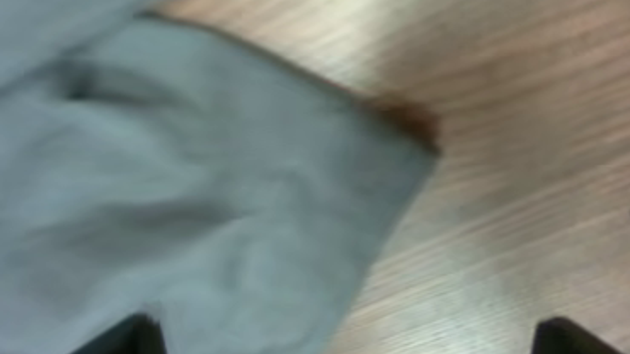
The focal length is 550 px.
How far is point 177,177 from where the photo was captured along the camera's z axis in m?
0.313

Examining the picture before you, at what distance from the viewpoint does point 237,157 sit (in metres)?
0.303

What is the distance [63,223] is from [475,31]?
0.843 feet

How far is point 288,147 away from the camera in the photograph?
0.296 m

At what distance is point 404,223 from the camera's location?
296 millimetres

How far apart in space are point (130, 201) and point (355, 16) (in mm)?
165

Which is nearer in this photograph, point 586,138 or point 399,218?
point 586,138

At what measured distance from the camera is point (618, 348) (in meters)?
0.292

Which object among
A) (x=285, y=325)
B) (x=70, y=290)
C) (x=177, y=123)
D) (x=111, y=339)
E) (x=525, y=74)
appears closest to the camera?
(x=111, y=339)

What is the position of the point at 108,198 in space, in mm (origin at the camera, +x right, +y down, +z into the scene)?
(-118, 12, 325)

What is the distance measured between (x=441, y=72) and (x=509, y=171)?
62mm

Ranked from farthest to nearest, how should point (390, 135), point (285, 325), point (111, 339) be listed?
point (285, 325), point (390, 135), point (111, 339)

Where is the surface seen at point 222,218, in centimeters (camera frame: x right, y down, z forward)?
(-5.1, 2.3, 31.5)

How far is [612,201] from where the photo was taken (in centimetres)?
27.2

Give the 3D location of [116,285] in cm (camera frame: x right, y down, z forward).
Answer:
(-11.8, 6.4, 34.0)

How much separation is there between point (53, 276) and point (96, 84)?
12.4cm

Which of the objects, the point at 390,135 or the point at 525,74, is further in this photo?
the point at 390,135

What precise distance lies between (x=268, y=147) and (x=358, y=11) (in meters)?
0.086

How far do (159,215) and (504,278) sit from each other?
19.5 cm

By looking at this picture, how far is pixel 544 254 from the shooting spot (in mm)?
286

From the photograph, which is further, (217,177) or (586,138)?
(217,177)

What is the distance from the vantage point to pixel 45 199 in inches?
13.10

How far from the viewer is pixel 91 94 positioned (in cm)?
30.9
